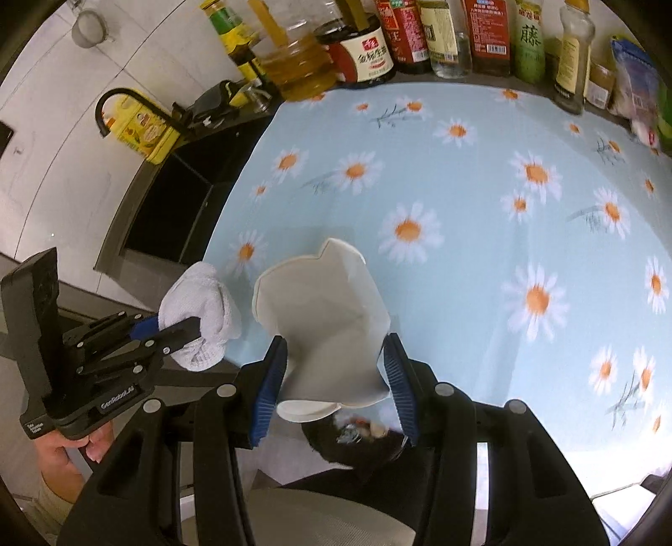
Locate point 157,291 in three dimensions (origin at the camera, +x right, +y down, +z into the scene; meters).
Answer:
(-0.294, 0.021, 0.360)

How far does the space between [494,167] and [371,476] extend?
0.566 meters

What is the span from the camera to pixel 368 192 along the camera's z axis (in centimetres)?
25.6

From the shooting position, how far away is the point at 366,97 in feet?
1.028

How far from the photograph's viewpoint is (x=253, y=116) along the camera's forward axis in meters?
0.414

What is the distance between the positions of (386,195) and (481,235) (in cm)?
10.2

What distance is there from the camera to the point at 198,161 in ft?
1.949

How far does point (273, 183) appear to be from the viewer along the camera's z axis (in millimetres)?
317

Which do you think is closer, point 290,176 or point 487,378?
point 487,378

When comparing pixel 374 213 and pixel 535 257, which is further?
pixel 374 213

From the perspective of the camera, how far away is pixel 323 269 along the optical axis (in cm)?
12.9

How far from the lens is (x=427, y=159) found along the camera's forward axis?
9.54 inches

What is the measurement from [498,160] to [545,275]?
13.0 centimetres

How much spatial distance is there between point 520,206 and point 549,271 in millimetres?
67

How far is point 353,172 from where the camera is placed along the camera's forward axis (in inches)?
10.73

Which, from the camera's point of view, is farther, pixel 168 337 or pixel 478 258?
pixel 478 258

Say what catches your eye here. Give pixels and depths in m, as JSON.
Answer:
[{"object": "crushed white paper cup", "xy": [324, 311], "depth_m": 0.121}]

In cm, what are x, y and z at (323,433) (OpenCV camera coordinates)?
(-2.3, 37.2, 54.1)
